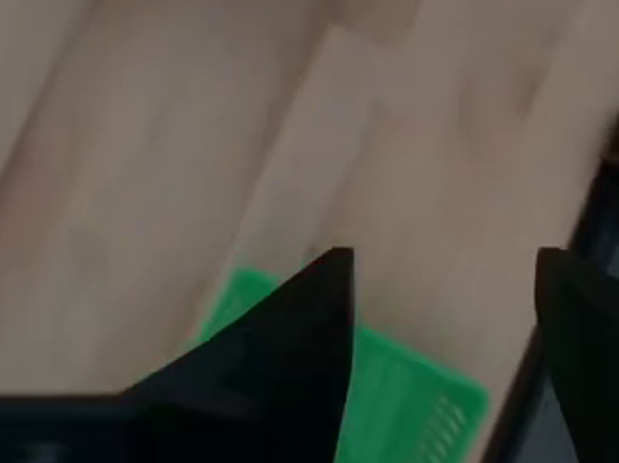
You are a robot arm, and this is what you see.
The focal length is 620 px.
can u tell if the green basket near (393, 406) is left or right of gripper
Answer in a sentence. Relative to the gripper, the green basket near (393, 406) is on the left.
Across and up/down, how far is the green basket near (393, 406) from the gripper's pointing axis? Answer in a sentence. In the gripper's frame, pointing the fingers straight at the green basket near (393, 406) calls for a shift of 13mm left and 210mm down.
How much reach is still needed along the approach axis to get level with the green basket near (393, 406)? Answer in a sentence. Moving straight along its axis, the tool tip reaches the level of the green basket near (393, 406) after 211mm.
